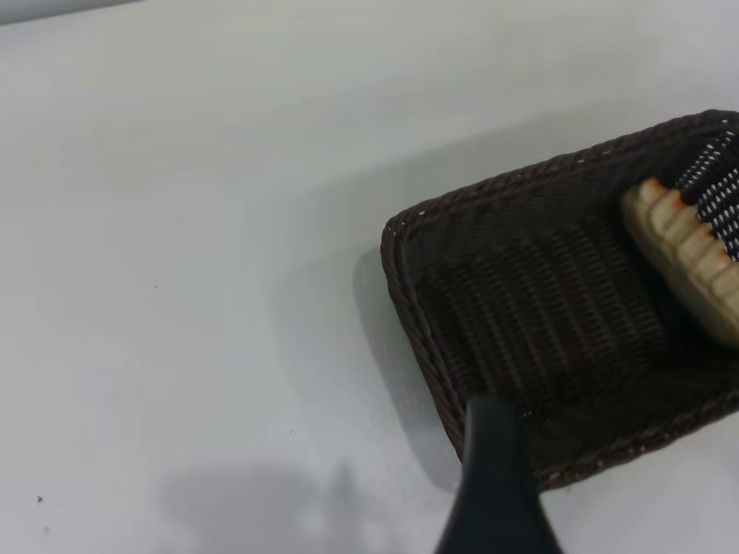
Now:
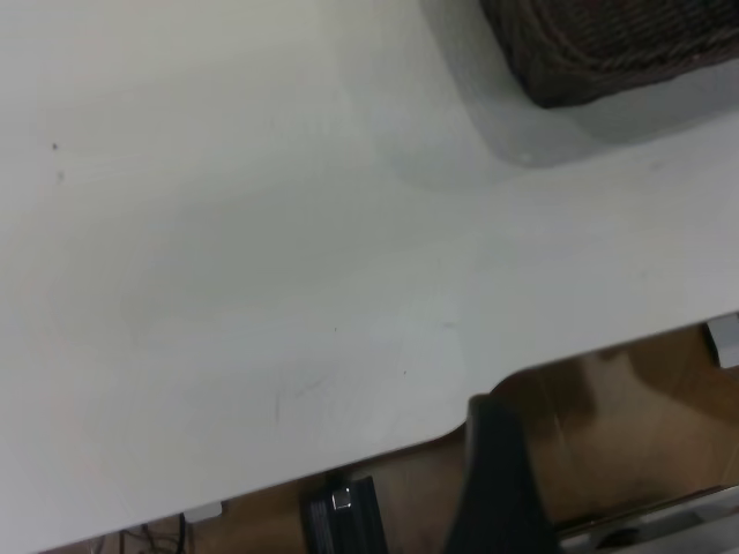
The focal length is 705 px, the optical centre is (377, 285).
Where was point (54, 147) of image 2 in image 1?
[33, 505]
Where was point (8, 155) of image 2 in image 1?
out of view
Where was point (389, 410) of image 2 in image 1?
out of view
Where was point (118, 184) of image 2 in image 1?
[91, 540]
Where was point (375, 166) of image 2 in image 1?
[324, 507]
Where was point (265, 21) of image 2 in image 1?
[225, 363]
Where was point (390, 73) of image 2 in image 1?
[338, 410]
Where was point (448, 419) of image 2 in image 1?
out of view
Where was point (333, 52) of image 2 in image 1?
[286, 392]
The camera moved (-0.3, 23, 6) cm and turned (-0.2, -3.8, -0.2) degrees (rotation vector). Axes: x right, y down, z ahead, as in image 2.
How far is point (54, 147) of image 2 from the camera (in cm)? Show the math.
Same point in image 1: (33, 505)
Lens distortion: small
Corrected for the turn = (33, 505) rotated by (0.2, 3.8, 0.2) degrees = (89, 495)
Disparity in y = 495 - 147 = 348 px
Pixels from centre = 495 - 285 = 210 px
Depth = (focal length · move down - pixels from centre · move ahead) / disparity = (705 · 23 - 210 · 6) / 348 = (16215 - 1260) / 348 = 14955 / 348 = 43.0 cm
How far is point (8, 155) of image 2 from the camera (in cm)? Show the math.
Same point in image 1: out of view, so can't triangulate
Depth ≈ 43.2 cm
